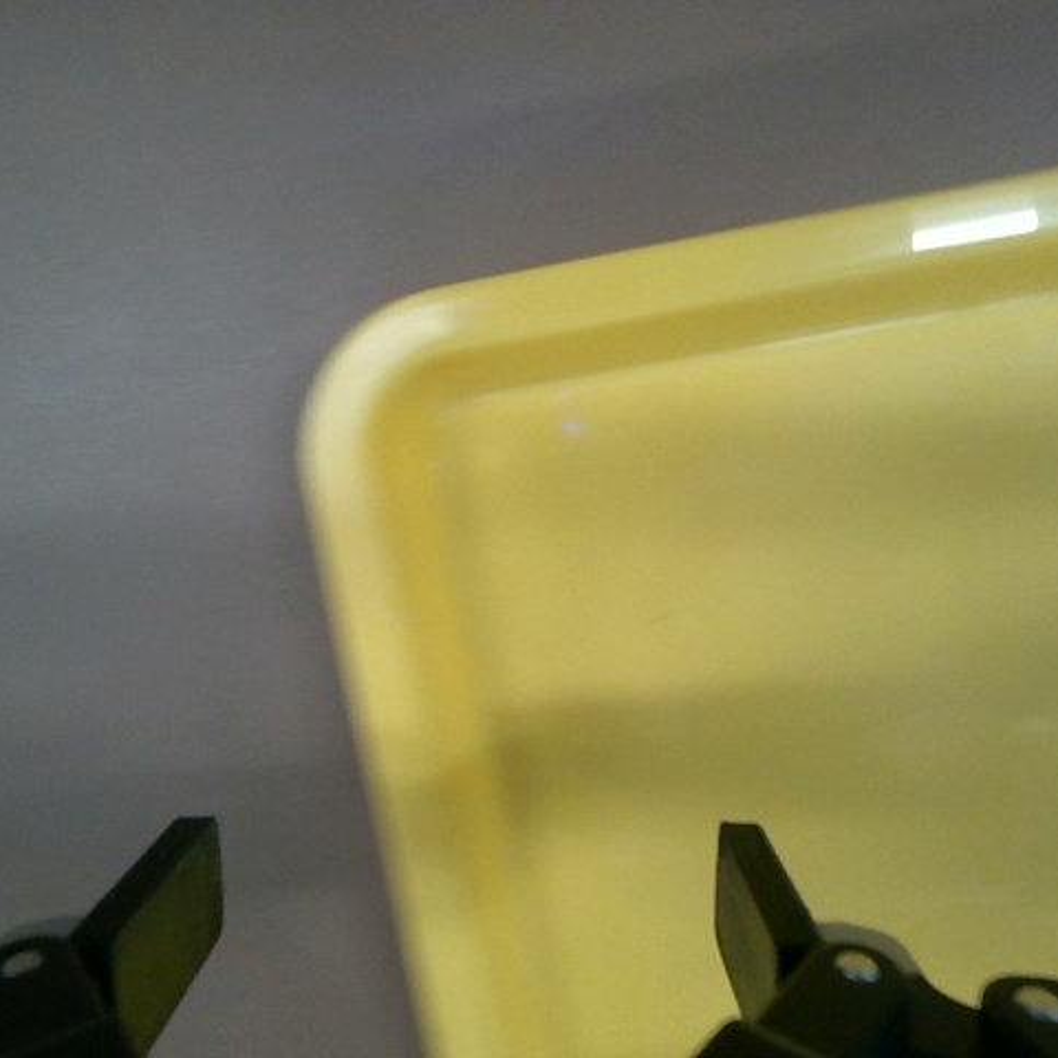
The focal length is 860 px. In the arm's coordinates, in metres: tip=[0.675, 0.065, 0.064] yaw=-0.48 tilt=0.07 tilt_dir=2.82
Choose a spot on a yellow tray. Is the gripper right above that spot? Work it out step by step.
Yellow tray: pixel (814, 527)
Spot straight below the gripper: (506, 726)
Gap right in the image ≈ 0.080 m
Gap up in the image ≈ 0.053 m
Image right, in the arm's axes = (cos(yaw), sin(yaw)) = (cos(-0.48), sin(-0.48)) = (0.887, -0.462)
Image up, in the arm's axes = (-sin(yaw), cos(yaw)) = (0.462, 0.887)
Move = gap right × image right + gap up × image up = 0.080 × (0.887, -0.462) + 0.053 × (0.462, 0.887) = (0.095, 0.010) m
Goal = tip + move = (0.675, 0.065) + (0.095, 0.010) = (0.770, 0.075) m
Length of the move = √(0.095² + 0.010²) = 0.096 m
Lined up (within 0.02 m)? 0.096 ≥ 0.02, so no
